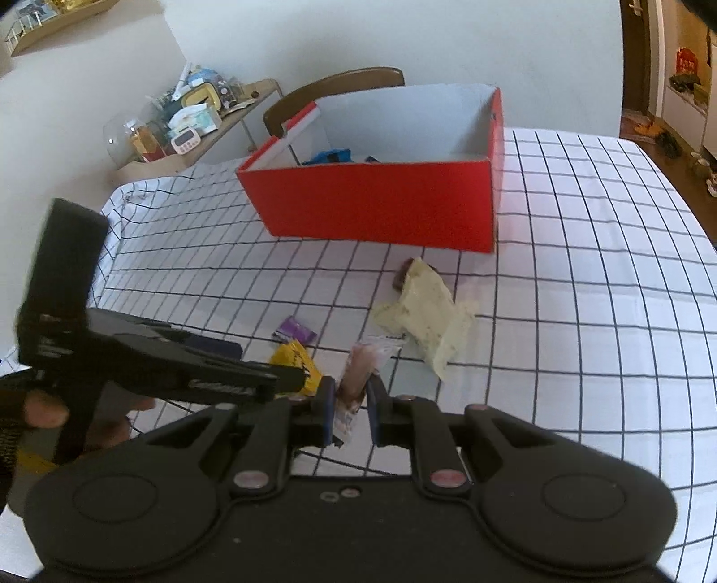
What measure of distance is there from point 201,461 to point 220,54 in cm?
143.2

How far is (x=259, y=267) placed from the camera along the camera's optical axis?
1.307 ft

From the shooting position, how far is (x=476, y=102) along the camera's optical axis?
35.7 cm

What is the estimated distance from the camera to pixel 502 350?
24.7cm

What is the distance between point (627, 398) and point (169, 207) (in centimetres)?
81.3

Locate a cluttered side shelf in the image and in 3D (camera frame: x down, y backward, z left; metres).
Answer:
(192, 121), at (-0.539, -0.791, 0.468)

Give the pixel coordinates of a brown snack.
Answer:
(356, 377)

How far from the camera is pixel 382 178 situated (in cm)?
27.7

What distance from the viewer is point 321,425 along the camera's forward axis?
0.294 ft

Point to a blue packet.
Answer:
[332,156]

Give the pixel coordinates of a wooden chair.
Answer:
(334, 92)

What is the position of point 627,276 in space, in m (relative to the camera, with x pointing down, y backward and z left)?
(-0.028, -0.243, -0.269)

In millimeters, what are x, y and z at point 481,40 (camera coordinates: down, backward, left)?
(-847, -756, -415)

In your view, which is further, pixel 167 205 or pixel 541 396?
pixel 167 205

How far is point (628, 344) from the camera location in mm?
208

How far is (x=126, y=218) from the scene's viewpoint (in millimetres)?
643

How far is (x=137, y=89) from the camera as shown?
2.607 feet

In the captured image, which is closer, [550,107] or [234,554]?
[234,554]

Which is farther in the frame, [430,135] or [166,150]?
[166,150]

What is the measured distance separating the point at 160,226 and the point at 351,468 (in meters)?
0.604

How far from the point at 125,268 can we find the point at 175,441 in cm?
62.0
